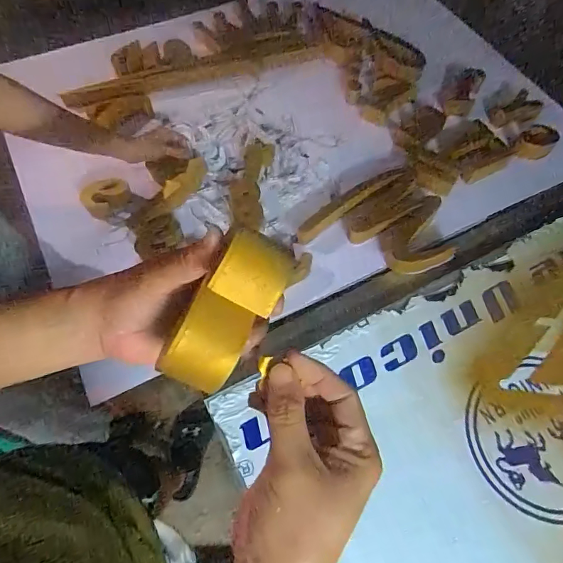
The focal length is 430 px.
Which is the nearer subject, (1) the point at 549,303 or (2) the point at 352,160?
(1) the point at 549,303

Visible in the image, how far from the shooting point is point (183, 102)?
987 mm

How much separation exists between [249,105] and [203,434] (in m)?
0.958

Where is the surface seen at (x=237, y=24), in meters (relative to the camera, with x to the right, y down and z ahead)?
(-0.115, -0.668, 1.111)

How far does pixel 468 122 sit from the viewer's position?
967 mm

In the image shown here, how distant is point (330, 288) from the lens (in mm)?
799

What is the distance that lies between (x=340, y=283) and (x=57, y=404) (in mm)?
760

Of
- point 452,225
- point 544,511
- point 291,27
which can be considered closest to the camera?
point 544,511

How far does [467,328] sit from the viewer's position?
0.737 metres

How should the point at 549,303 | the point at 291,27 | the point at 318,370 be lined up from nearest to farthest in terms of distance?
the point at 318,370 < the point at 549,303 < the point at 291,27

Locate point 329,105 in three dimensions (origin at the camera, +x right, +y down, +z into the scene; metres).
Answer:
(0.112, -0.412, 1.001)

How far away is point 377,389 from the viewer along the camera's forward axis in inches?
27.00

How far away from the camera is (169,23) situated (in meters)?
1.115

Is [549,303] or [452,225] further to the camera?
[452,225]

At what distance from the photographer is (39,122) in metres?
0.688

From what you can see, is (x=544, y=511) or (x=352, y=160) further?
(x=352, y=160)

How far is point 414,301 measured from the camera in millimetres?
757

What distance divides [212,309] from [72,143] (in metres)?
0.616

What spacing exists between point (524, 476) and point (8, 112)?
3.160 ft

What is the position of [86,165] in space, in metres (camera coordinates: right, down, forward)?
(-0.383, -0.227, 0.840)

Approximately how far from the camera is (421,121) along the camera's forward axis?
38.26 inches

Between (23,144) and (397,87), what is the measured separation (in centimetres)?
80.6

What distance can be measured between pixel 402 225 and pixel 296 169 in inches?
10.01
